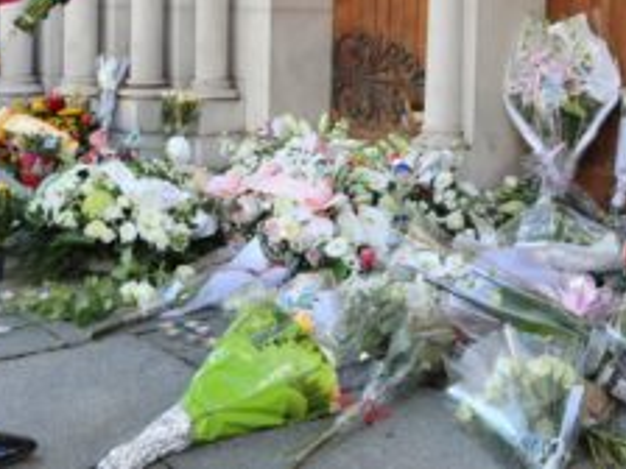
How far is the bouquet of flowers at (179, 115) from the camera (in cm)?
550.0
